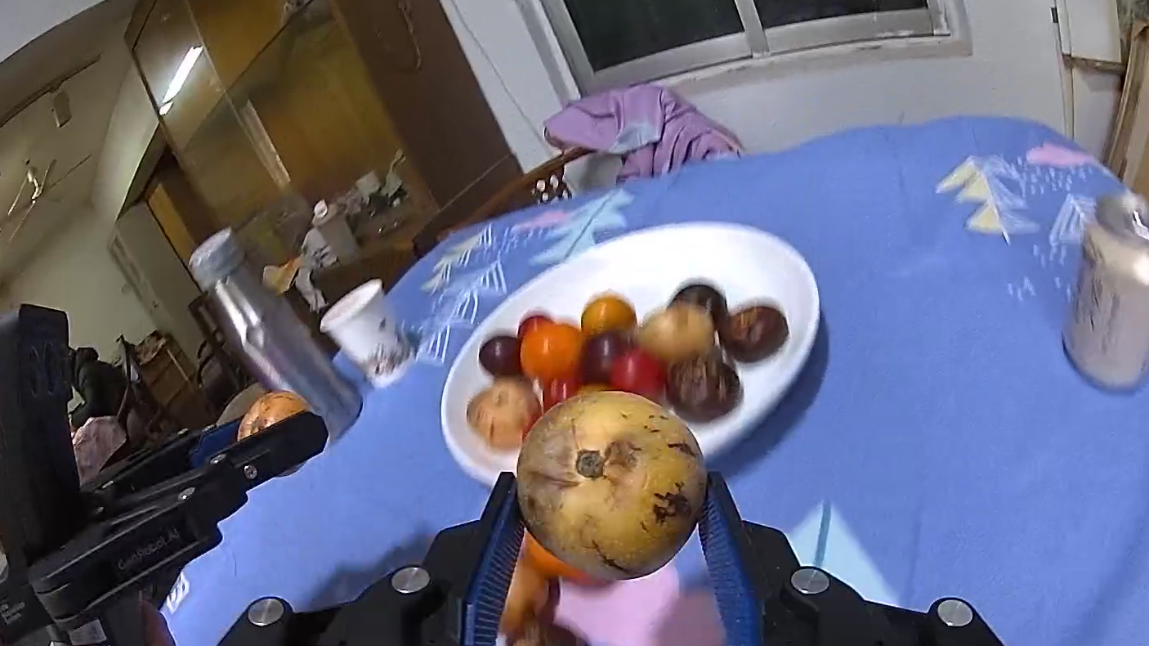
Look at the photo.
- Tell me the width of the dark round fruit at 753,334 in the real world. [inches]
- 1.6 inches.
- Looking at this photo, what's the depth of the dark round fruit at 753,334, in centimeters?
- 27.9 centimeters.
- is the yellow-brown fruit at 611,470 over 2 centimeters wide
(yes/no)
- Yes.
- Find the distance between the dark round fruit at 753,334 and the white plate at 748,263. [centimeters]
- 8.8 centimeters.
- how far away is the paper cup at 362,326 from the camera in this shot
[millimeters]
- 421 millimeters.
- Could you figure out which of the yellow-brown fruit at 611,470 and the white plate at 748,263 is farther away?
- The white plate.
